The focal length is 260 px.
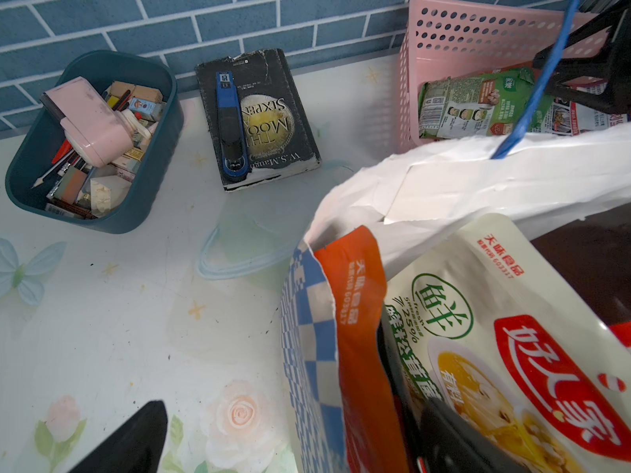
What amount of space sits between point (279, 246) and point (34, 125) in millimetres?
353

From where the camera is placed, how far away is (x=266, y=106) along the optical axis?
41.7cm

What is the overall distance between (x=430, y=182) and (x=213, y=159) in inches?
14.21

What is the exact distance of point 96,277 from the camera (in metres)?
0.332

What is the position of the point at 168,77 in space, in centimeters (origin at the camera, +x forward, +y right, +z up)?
(37.6, -21.2, 21.4)

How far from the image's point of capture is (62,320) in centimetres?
31.1

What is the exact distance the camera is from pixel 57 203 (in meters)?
0.330

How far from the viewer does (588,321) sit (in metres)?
0.118

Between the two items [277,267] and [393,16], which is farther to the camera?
[393,16]

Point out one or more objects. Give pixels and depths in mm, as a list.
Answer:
- black book (270, 122): 409 mm

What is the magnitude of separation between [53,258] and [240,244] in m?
0.258

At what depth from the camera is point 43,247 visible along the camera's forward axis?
337mm

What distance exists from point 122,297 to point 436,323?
0.368 meters

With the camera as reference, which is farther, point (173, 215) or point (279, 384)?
point (173, 215)

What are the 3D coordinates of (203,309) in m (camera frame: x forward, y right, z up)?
(0.333, -0.149, -0.090)

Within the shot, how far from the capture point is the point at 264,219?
1.246 feet

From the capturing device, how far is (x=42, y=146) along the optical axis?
0.330 metres

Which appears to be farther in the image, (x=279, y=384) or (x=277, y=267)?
(x=277, y=267)
